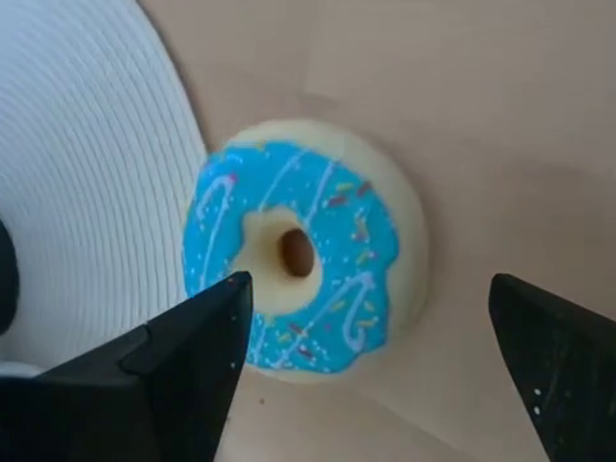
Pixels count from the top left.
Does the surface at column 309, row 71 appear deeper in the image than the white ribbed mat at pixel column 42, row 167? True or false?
False
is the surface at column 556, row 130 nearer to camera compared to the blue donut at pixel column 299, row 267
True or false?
True
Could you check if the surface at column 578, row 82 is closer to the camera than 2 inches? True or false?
False
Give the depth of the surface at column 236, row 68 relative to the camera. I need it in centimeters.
16.0 centimeters
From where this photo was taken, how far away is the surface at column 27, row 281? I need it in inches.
9.2 inches
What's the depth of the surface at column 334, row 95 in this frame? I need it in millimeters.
142 millimeters
